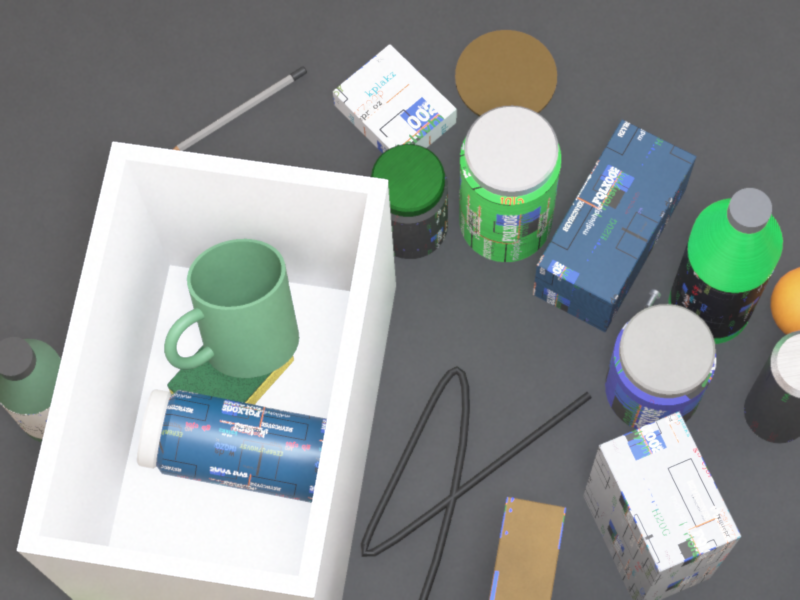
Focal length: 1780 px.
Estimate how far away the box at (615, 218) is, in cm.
141.9
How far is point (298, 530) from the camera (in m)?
1.399
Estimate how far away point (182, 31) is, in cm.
155.2
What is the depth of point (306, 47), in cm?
154.4
